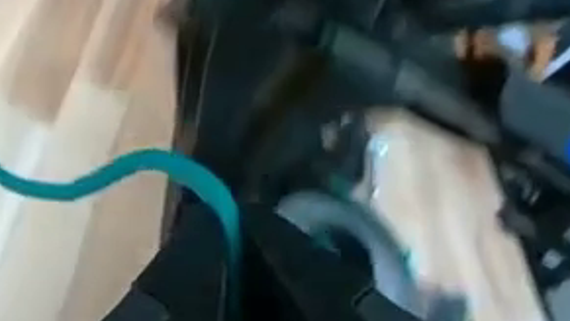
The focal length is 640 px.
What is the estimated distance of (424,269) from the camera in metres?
0.522

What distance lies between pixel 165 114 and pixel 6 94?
115 millimetres

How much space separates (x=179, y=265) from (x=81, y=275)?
0.827 ft

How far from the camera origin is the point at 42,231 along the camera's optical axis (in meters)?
0.307

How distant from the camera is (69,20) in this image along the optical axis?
41.9 centimetres

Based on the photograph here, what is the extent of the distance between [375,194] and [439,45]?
34.7 centimetres

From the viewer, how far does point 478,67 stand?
20.8 cm

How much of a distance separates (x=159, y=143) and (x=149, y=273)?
33.8 cm

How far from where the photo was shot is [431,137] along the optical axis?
2.238ft

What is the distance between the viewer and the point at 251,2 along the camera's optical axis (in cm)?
16.9

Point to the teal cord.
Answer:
(228, 214)

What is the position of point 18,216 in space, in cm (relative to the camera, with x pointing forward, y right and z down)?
(30.3, -13.4, 2.9)

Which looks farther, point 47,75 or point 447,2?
point 47,75

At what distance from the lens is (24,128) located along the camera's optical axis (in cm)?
33.8

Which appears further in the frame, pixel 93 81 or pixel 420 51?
pixel 93 81

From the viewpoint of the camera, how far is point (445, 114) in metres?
0.220

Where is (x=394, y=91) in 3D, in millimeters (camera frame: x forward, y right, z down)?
(188, 30, -20)

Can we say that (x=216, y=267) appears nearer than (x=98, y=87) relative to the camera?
Yes
